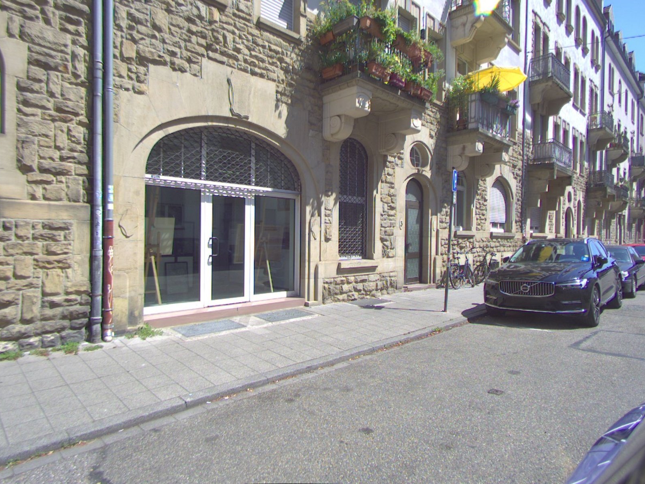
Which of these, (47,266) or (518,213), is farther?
(518,213)

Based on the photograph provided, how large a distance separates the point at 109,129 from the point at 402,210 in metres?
7.57

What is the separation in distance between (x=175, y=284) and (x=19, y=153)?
14.5 ft

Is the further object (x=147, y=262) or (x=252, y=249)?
(x=252, y=249)

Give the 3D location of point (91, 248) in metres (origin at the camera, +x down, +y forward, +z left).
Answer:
(0.09, 5.20, 3.12)

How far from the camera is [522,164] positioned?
17236 millimetres

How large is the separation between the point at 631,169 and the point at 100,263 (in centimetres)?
4395

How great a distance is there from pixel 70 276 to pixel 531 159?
18.3 m

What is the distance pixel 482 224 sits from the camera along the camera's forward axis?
14490mm

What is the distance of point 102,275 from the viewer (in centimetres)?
533

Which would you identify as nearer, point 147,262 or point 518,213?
point 147,262

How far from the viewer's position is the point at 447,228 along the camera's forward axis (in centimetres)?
1254

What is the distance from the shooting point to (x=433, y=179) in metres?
12.0

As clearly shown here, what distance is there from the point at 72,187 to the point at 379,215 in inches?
271

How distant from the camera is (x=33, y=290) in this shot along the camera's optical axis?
15.5 feet

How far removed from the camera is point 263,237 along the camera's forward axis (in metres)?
8.38

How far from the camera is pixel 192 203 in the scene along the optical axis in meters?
12.0

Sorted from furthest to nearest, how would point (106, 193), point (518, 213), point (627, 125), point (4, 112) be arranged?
point (627, 125) > point (518, 213) > point (106, 193) > point (4, 112)

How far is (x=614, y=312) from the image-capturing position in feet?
29.2

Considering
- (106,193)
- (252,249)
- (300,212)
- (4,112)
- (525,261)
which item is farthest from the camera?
(525,261)

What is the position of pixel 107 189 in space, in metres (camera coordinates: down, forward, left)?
(-0.69, 5.31, 2.98)

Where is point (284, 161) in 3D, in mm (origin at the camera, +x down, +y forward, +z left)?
(-1602, 8223, 802)

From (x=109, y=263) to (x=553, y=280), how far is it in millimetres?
7517
